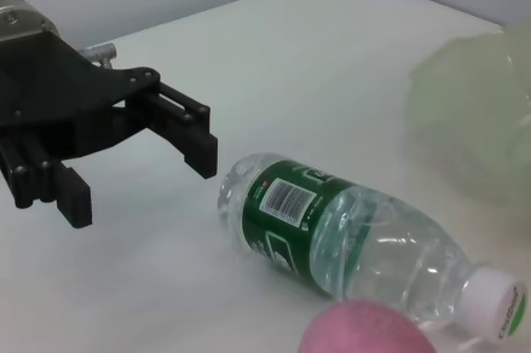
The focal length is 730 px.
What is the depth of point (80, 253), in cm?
50.6
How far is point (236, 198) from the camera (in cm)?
44.2
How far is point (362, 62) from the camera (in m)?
0.695
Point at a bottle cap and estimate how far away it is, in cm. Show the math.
Position in the image: (492, 300)
Opposite edges: (478, 336), (506, 274)
Apparent span = √((506 - 478)² + (336 - 274)²) = 68 px
Real span ≈ 3.1 cm
Distance = focal length × real span / apparent span = 730 × 3.1 / 68 = 33.3 cm
